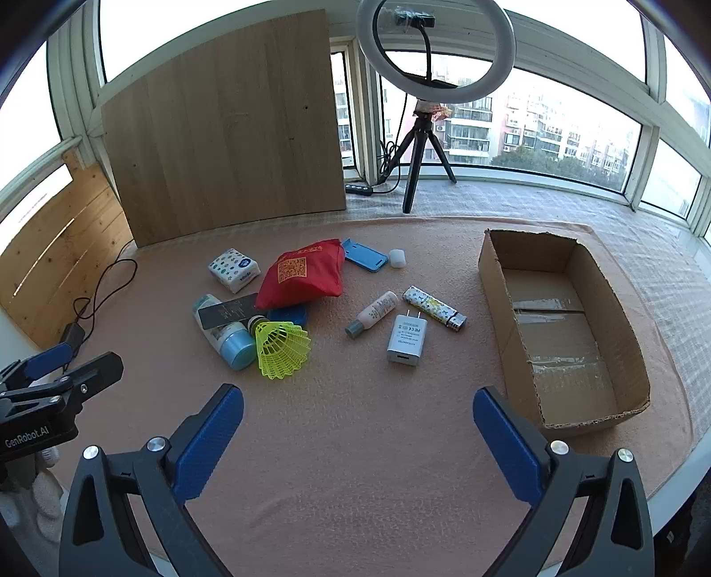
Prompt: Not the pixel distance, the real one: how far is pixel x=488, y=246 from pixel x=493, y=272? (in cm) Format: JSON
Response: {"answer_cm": 4.0}

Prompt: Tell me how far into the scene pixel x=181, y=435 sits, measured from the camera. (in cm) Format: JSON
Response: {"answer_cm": 6.8}

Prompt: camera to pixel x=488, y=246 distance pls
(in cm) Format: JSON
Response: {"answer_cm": 30.8}

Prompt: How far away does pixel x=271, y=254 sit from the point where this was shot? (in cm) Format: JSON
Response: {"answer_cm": 42.9}

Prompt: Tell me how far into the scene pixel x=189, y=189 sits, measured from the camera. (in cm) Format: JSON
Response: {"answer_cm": 45.7}

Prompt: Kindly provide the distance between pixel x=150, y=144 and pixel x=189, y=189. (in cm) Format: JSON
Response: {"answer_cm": 15.5}

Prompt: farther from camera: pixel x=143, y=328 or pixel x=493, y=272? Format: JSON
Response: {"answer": "pixel x=143, y=328"}

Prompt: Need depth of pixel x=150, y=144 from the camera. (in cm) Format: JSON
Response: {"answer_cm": 37.8}

